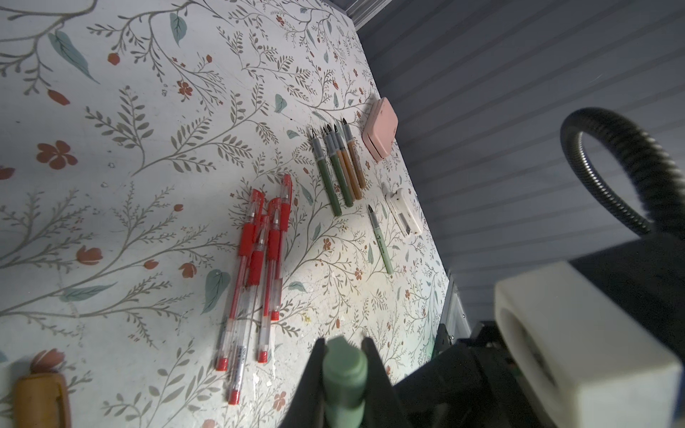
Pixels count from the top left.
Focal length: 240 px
depth at the point at 491,153: 59 centimeters
the point at 94,263 camera distance: 15 centimeters
depth reading for the point at 194,26: 24 centimeters
the point at 528,163 behind the point at 86,288 (depth): 42 centimeters
